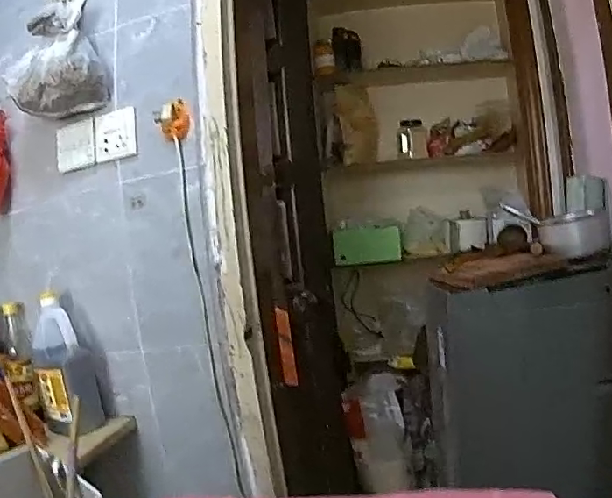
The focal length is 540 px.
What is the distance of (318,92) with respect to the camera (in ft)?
6.910

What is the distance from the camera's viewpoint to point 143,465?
931 mm

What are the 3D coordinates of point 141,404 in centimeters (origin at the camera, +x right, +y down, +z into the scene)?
(-30.6, 26.9, 92.4)

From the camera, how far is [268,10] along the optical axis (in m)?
1.680

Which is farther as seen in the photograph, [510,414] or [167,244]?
[510,414]

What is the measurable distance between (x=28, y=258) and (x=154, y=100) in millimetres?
387

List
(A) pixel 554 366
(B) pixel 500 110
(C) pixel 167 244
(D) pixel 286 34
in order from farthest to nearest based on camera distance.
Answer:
(B) pixel 500 110, (D) pixel 286 34, (A) pixel 554 366, (C) pixel 167 244

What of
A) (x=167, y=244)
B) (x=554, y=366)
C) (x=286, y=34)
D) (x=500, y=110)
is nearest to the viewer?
(x=167, y=244)

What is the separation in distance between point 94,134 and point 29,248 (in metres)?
0.255

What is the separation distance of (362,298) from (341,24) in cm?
116.3

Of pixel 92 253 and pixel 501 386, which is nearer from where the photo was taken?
pixel 92 253

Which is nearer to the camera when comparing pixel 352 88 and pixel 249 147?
pixel 249 147

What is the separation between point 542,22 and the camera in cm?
178.0

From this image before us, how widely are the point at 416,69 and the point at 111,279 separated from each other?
157.2 cm

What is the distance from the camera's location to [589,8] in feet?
4.270

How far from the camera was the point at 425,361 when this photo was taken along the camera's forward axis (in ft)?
5.767

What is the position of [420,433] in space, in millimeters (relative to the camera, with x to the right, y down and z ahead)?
(392, 634, 1759)

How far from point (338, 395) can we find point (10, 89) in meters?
1.321

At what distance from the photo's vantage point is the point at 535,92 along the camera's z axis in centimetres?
185.9

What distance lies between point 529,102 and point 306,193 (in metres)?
0.921

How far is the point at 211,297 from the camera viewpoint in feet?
2.922

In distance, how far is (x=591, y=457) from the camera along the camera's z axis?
1102mm

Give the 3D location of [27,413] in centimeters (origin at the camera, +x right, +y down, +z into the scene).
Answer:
(-49.0, 25.3, 81.2)
